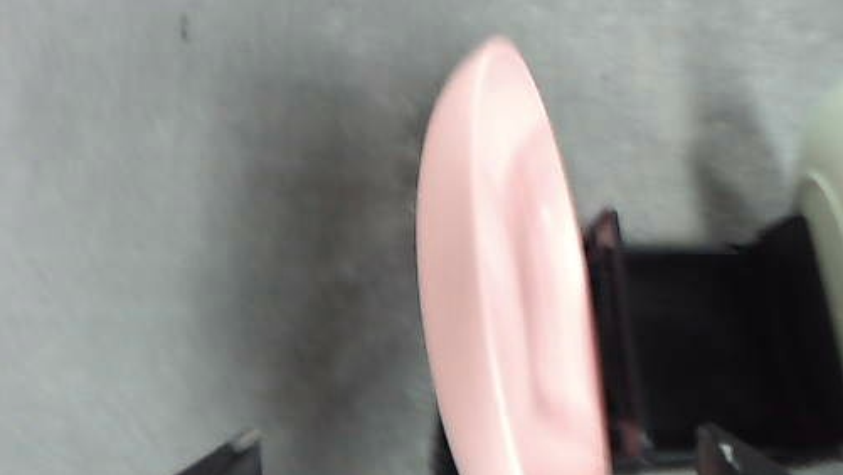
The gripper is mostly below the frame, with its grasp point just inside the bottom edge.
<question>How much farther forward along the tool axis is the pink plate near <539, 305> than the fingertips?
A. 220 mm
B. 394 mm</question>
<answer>A. 220 mm</answer>
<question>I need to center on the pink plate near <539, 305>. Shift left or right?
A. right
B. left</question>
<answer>A. right</answer>
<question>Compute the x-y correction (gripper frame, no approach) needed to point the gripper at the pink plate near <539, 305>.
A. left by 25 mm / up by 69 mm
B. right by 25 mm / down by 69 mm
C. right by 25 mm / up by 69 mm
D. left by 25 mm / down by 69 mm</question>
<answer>B. right by 25 mm / down by 69 mm</answer>
